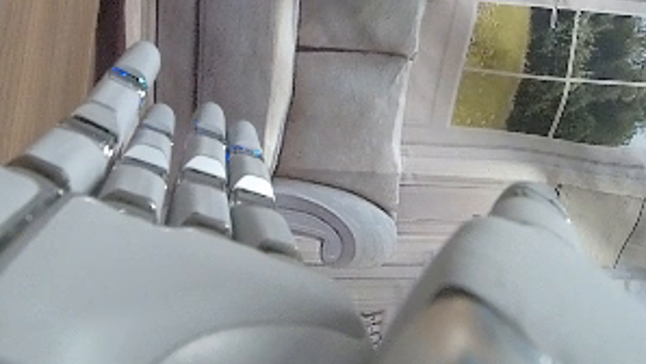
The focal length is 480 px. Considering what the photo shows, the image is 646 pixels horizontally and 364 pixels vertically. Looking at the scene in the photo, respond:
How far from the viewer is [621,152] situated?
64.9 cm

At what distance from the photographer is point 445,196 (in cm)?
65.5

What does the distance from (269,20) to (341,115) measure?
0.143m

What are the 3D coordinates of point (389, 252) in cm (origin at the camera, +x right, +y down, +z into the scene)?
(8.1, 7.9, 63.6)

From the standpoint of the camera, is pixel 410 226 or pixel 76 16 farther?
pixel 410 226

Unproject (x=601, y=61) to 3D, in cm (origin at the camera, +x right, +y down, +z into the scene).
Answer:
(34.3, -14.1, 60.9)

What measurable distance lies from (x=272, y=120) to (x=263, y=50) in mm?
80

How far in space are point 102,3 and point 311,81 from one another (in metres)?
0.261

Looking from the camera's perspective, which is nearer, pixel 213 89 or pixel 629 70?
pixel 213 89

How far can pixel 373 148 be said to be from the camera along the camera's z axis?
624mm

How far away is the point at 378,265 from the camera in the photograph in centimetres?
63.2

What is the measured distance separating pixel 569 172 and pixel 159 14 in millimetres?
561

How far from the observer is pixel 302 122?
1.983 ft

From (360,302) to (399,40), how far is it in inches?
12.10

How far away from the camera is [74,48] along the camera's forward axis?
17.82 inches

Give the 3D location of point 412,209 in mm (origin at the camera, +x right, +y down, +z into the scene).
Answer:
(114, 29, 646)

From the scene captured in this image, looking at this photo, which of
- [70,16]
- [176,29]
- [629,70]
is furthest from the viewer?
[629,70]

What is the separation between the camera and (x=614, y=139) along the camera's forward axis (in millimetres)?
641

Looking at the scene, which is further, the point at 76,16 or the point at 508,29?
the point at 508,29

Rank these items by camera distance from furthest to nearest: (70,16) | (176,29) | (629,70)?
(629,70), (176,29), (70,16)

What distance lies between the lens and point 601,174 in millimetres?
665

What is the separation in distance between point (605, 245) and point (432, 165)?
0.280 m

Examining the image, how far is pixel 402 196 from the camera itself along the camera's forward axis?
0.640 m
